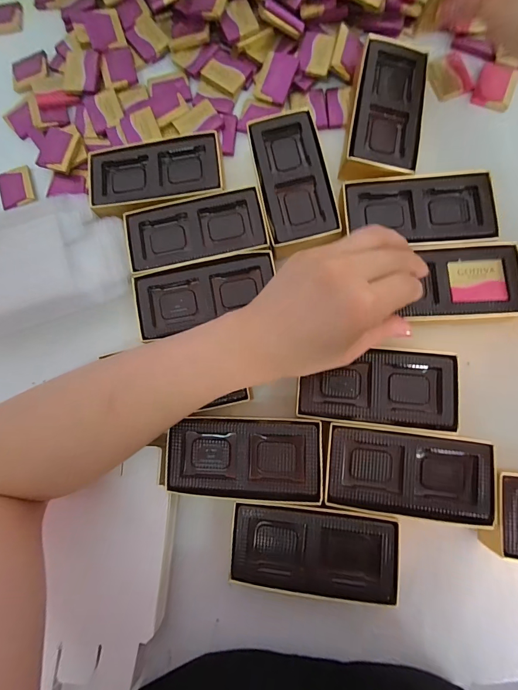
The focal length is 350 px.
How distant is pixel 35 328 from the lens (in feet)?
1.005

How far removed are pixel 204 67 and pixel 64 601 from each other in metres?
0.468

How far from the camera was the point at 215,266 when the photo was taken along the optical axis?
28.5 centimetres

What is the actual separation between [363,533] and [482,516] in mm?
82

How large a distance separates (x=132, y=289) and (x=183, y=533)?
199 millimetres

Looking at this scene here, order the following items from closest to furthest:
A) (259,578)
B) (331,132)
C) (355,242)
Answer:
(355,242)
(259,578)
(331,132)

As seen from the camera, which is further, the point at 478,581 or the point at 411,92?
the point at 411,92

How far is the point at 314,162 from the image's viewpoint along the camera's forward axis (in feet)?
0.950

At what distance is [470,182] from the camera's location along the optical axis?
0.277 m

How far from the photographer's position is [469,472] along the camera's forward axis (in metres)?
0.249

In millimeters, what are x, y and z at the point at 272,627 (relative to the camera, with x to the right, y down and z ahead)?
(10, 215, 268)

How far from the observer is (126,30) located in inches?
13.48

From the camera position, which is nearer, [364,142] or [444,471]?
[444,471]

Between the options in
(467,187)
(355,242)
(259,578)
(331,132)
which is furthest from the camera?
(331,132)

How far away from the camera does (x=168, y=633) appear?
27.3 centimetres

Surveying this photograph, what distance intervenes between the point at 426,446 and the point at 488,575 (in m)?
0.111

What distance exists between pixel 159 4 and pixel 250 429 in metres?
0.412

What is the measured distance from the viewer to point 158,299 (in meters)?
0.286

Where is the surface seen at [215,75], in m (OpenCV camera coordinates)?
(-0.041, -0.253, 0.330)

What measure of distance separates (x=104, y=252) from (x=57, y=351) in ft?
0.314

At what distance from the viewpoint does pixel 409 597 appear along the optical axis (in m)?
0.264

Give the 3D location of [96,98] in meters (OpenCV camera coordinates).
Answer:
(-0.155, -0.236, 0.336)

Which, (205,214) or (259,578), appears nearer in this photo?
(259,578)
